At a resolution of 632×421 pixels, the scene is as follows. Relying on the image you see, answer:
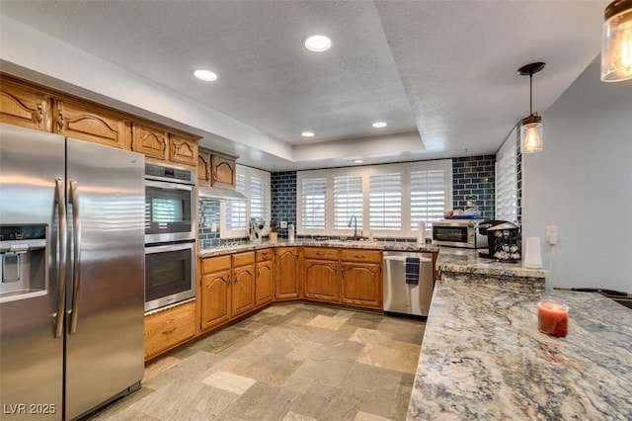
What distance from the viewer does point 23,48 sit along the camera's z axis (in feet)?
5.37

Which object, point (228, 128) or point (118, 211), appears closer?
point (118, 211)

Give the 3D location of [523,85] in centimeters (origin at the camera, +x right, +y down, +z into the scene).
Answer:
(127, -76, 183)

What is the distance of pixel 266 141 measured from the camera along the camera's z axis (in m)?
3.73

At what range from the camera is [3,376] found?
1536 mm

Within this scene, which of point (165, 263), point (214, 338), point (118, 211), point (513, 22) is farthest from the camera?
point (214, 338)

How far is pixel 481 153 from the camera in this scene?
391cm

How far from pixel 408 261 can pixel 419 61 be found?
2668mm

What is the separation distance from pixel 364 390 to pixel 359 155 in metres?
2.72

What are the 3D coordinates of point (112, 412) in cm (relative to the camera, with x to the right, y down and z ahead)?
(-134, 133, 198)

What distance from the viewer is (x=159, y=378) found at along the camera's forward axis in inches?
94.0

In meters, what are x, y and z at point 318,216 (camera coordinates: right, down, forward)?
(0.04, 0.11, 5.02)

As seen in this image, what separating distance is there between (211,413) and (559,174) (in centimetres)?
301

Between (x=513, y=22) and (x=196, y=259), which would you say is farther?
(x=196, y=259)

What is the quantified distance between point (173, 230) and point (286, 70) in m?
1.71

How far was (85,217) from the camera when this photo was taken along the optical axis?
6.16 ft

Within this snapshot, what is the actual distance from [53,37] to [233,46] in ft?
3.37

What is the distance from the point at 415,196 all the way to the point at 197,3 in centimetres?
360

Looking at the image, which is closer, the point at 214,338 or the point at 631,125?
the point at 631,125

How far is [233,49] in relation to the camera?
186 centimetres

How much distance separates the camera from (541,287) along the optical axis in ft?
6.12

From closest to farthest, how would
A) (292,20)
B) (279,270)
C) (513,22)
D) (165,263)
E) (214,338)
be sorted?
1. (513,22)
2. (292,20)
3. (165,263)
4. (214,338)
5. (279,270)

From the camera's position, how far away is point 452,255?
276 cm
